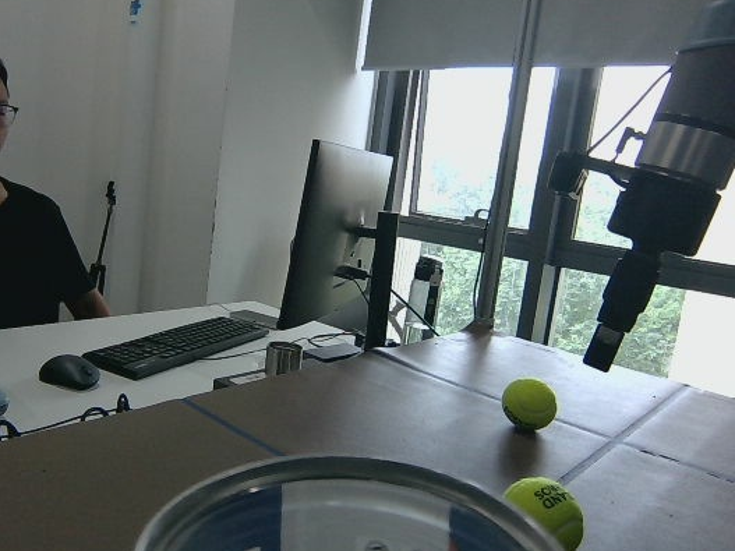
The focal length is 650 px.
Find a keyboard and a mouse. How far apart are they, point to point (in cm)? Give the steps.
Keyboard: at (151, 355), depth ≈ 123.3 cm
Mouse: at (67, 370), depth ≈ 109.0 cm
Offset in the image plane ≈ 11.0 cm
Depth offset = 123.3 - 109.0 = 14.3 cm
Straight-line distance = √(offset in the image plane² + depth offset²) = √(11.0² + 14.3²) = 18.0 cm
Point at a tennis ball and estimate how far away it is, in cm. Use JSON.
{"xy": [537, 495], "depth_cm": 53.7}
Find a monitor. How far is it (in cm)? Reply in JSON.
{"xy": [346, 182], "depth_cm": 117.1}
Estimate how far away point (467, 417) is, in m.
0.863
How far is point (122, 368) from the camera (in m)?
1.163
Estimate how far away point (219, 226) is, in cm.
249.1
